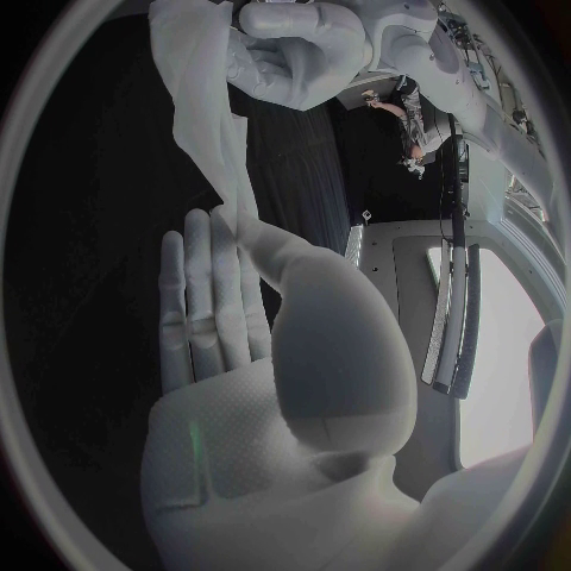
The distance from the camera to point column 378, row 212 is 7.6 feet.
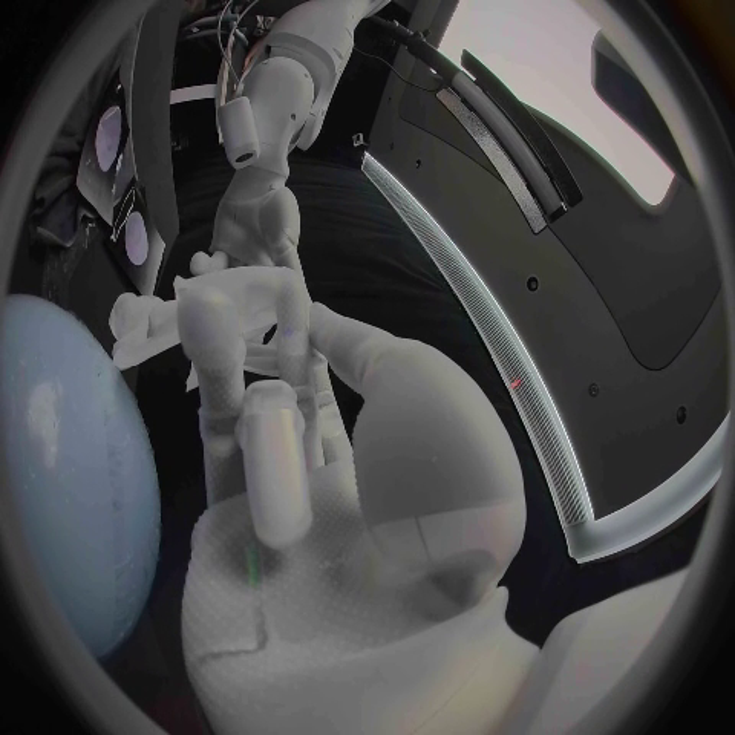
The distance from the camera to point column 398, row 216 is 5.8 feet.
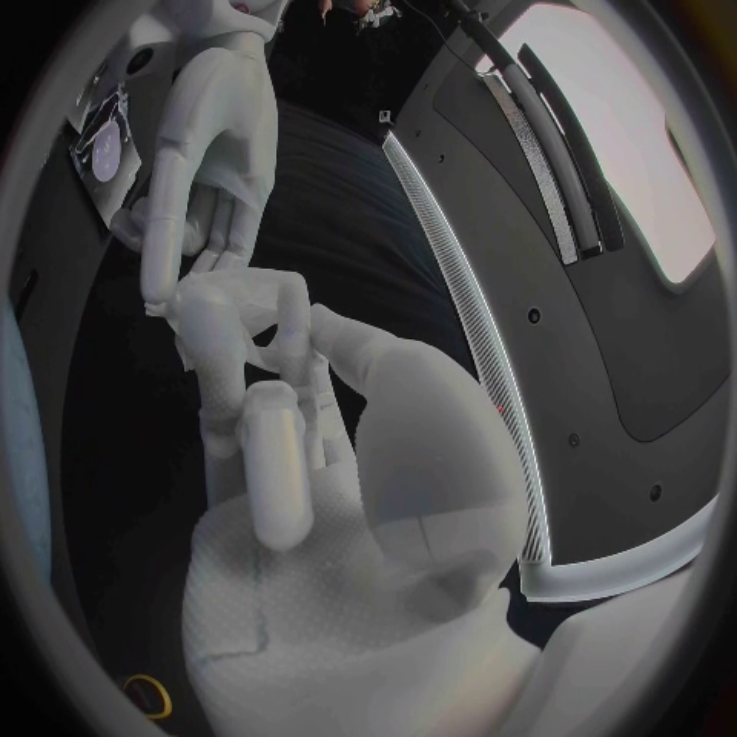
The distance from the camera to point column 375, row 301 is 3.1 feet.
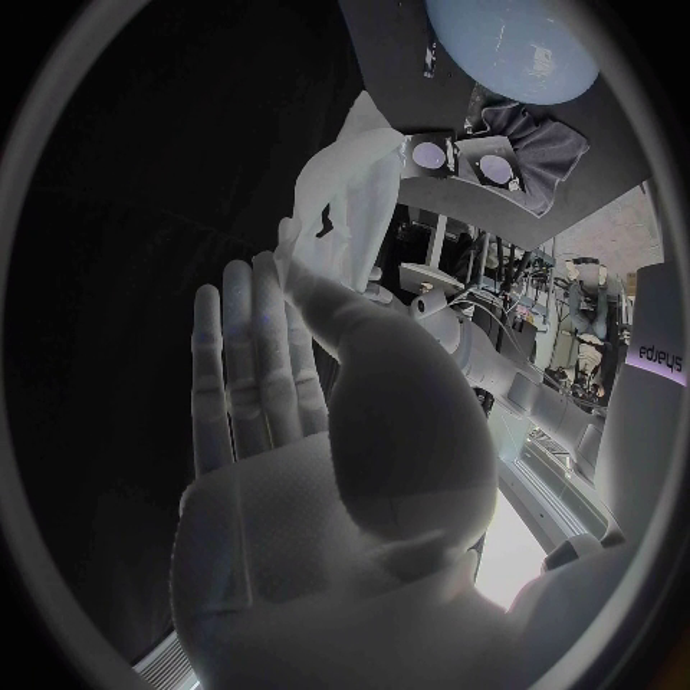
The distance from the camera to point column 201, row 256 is 1.2 feet.
